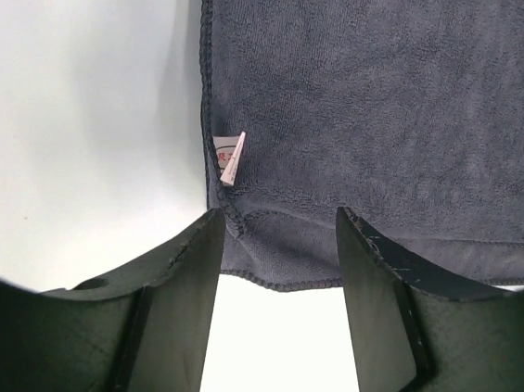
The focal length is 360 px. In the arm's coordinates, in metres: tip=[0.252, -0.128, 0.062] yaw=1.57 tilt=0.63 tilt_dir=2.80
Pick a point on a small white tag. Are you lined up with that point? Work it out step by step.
Small white tag: pixel (227, 178)
Spot straight below the gripper: (261, 189)
Offset right in the image: about -0.016 m
Offset up in the image: about 0.008 m
Image right, in the arm's axes = (cos(yaw), sin(yaw)) = (cos(1.57), sin(1.57)) = (0.001, 1.000)
Image up, in the arm's axes = (-sin(yaw), cos(yaw)) = (-1.000, 0.001)
Move = offset right * image right + offset up * image up = -0.016 * (0.001, 1.000) + 0.008 * (-1.000, 0.001) = (-0.008, -0.016) m
Target = tip + move = (0.252, -0.128) + (-0.008, -0.016) = (0.244, -0.144) m
Distance to move = sqrt((-0.008)^2 + (-0.016)^2) = 0.018 m
Lined up (within 0.02 m)? 0.018 < 0.02, so yes
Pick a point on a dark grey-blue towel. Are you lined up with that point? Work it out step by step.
Dark grey-blue towel: pixel (396, 82)
Spot straight below the gripper: (261, 189)
Offset right in the image: about 0.072 m
Offset up in the image: about 0.050 m
Image right, in the arm's axes = (cos(yaw), sin(yaw)) = (cos(1.57), sin(1.57)) = (0.001, 1.000)
Image up, in the arm's axes = (-sin(yaw), cos(yaw)) = (-1.000, 0.001)
Move = offset right * image right + offset up * image up = 0.072 * (0.001, 1.000) + 0.050 * (-1.000, 0.001) = (-0.050, 0.072) m
Target = tip + move = (0.252, -0.128) + (-0.050, 0.072) = (0.202, -0.056) m
Distance to move = sqrt((-0.050)^2 + 0.072^2) = 0.088 m
Lined up (within 0.02 m)? 0.088 >= 0.02, so no
